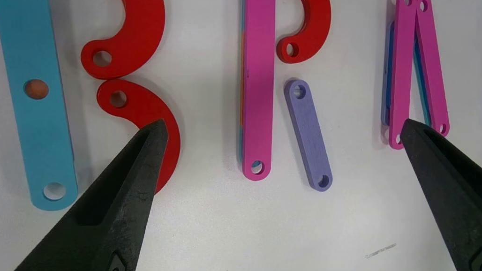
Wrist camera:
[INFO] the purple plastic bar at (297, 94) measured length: 8.7 centimetres
